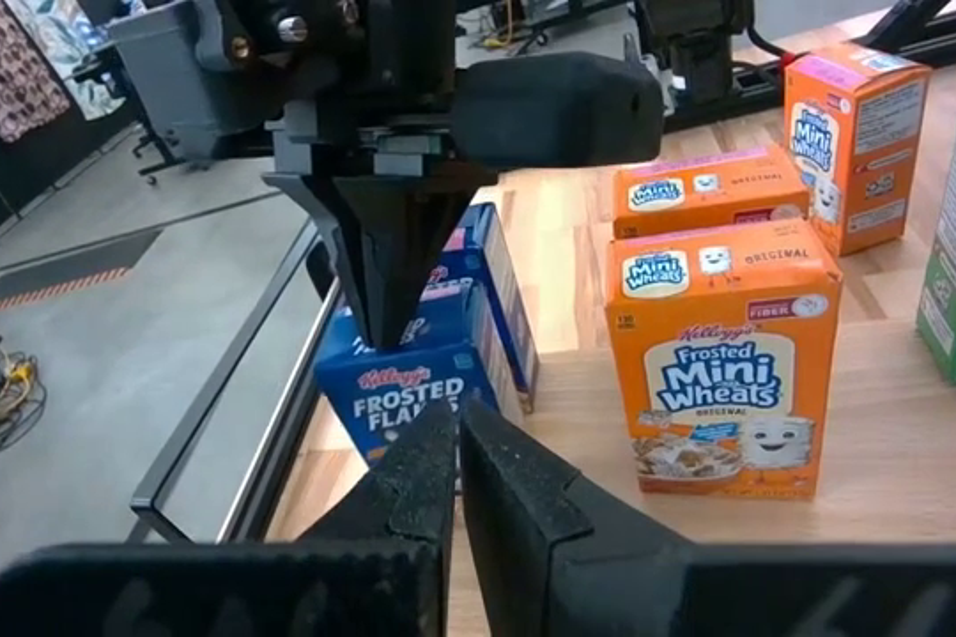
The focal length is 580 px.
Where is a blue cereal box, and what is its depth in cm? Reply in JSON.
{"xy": [447, 363], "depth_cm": 24.0}
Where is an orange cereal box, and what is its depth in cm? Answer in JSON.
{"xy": [739, 186], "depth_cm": 23.2}
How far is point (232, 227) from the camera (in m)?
3.170
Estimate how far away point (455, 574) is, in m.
0.279
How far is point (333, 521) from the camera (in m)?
0.062
